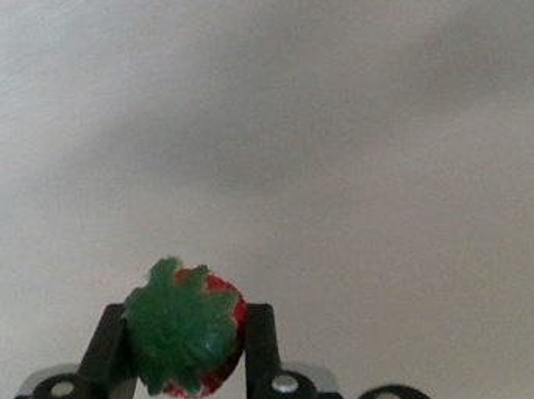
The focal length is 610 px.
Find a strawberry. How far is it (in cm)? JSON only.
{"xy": [185, 320], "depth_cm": 13.9}
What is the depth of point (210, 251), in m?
0.294
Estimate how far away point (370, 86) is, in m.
0.237
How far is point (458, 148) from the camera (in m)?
0.240
